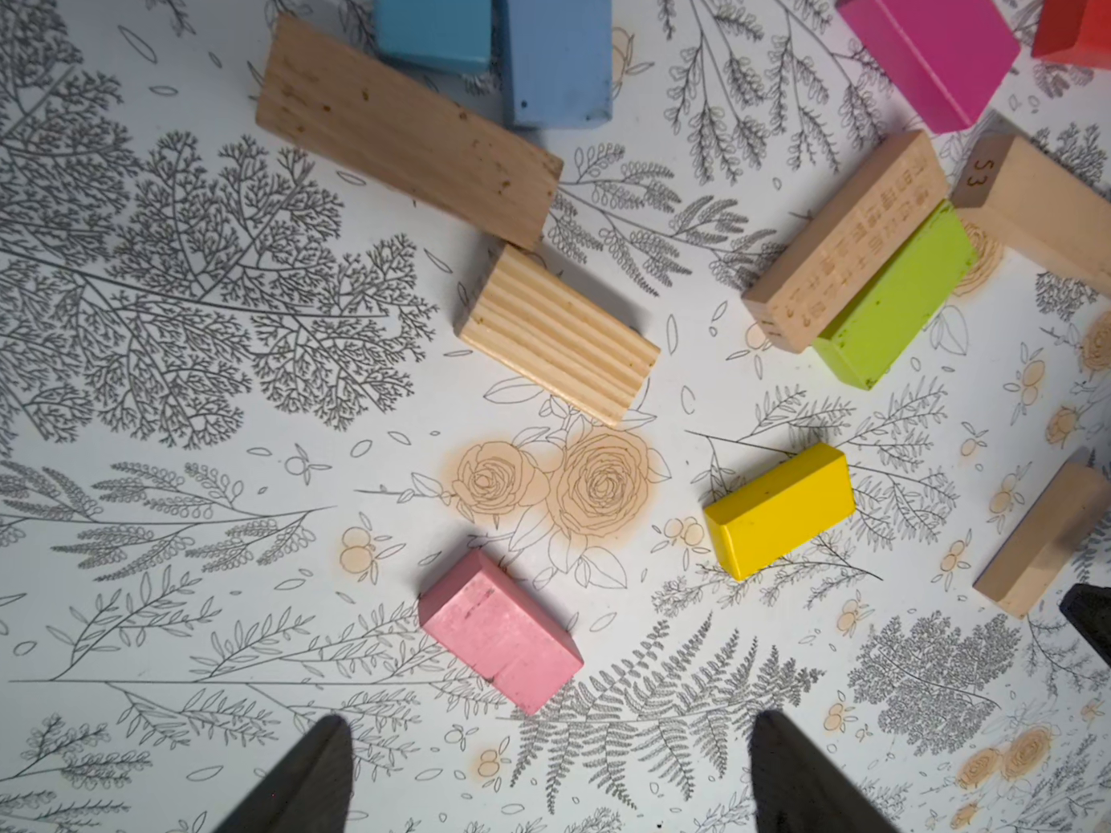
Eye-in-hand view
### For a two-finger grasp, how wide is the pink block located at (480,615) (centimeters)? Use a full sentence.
Side to side, the width of the pink block located at (480,615) is about 3.1 centimetres.

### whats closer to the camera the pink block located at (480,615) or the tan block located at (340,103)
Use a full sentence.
When the pink block located at (480,615) and the tan block located at (340,103) are compared by distance to the camera, the closer is the tan block.

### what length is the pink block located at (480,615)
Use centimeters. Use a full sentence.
The true length of the pink block located at (480,615), not its pixel size, is 6.1 centimetres.

